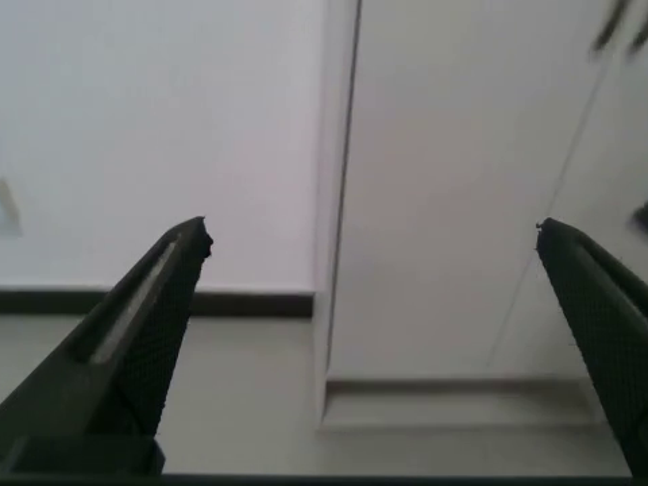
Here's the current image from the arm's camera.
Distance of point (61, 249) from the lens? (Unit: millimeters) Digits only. 674
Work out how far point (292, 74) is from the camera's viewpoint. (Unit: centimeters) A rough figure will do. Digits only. 56
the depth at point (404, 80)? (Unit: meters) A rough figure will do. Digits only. 0.35
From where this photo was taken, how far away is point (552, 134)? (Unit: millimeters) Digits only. 385
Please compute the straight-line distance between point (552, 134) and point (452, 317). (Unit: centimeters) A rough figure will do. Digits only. 23
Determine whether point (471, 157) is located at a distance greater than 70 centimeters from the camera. nope
